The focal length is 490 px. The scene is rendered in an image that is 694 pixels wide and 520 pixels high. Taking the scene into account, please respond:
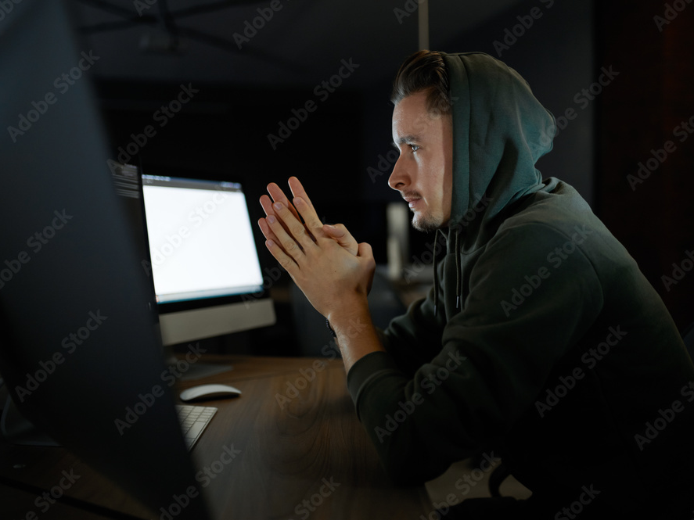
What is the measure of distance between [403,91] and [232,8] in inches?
127

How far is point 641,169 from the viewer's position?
2190 mm

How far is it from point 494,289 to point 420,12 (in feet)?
12.2

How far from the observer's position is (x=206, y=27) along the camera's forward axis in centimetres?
415

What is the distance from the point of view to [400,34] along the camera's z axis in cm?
428

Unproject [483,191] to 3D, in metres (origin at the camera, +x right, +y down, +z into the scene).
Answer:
(0.26, -0.13, 0.94)

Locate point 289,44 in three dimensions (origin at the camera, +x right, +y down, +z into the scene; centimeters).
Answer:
(-52, -194, 448)

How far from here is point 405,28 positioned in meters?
4.15

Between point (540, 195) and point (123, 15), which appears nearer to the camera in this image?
point (540, 195)

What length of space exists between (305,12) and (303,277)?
11.2 feet

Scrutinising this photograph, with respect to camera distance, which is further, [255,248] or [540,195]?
[255,248]

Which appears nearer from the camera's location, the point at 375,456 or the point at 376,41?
the point at 375,456

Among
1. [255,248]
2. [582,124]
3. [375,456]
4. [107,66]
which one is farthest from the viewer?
[107,66]

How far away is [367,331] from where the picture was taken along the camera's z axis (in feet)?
2.86

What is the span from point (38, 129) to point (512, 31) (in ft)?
11.5

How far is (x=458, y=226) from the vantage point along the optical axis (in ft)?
3.33

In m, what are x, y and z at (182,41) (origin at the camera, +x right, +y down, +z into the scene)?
(-1.33, -1.77, 4.04)

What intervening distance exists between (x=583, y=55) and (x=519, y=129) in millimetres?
2056

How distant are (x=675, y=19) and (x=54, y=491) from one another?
2.54 m

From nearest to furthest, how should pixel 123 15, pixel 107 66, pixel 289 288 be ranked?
pixel 123 15, pixel 289 288, pixel 107 66

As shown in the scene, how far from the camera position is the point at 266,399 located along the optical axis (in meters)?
1.09

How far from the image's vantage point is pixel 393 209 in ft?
12.0

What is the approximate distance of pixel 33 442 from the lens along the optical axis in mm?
739
